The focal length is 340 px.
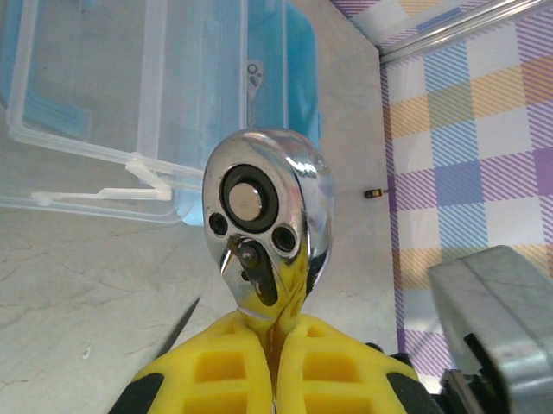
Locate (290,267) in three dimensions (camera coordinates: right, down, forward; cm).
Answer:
(0.4, 1.3, 7.3)

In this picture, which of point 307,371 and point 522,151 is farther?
point 522,151

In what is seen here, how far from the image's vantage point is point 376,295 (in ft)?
2.06

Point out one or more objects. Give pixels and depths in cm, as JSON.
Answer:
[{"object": "chrome ratchet wrench", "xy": [263, 203], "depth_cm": 7.2}]

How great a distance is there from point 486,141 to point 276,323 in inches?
29.84

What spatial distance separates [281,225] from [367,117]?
26.39 inches

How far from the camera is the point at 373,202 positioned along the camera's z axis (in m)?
0.66

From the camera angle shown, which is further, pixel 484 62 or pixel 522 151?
pixel 484 62

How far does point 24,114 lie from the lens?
240 millimetres

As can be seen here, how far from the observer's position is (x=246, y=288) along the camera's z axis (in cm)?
7.8

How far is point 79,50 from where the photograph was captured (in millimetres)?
274

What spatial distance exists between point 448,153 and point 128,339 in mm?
708

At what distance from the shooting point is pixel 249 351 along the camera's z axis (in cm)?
7.1

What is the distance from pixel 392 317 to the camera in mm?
669

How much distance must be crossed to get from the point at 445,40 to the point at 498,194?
1.172ft

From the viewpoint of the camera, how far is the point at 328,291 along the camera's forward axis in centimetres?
50.9

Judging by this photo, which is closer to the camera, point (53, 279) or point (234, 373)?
point (234, 373)

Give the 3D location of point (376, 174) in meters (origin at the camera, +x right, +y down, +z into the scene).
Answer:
(0.212, -0.068, 0.688)
